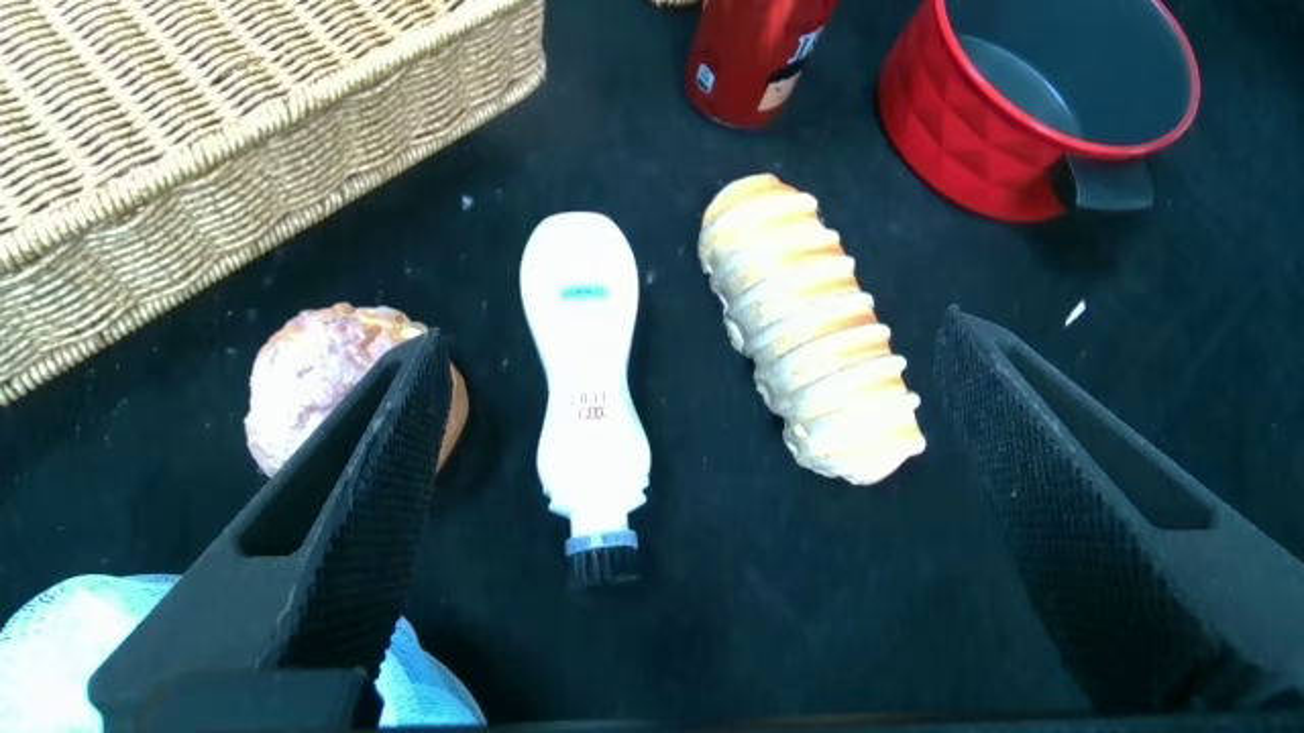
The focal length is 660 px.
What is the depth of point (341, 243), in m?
0.286
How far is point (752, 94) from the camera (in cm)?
32.8
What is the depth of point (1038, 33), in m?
0.390
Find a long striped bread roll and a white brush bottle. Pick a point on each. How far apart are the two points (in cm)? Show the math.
Long striped bread roll: pixel (803, 324), depth ~ 27.3 cm
White brush bottle: pixel (577, 261), depth ~ 26.5 cm
Difference in the image plane ~ 9.6 cm
Depth difference = 27.3 - 26.5 = 0.8 cm
Total distance = sqrt(difference in the image plane**2 + depth difference**2) = sqrt(9.6**2 + 0.8**2) = 9.6 cm
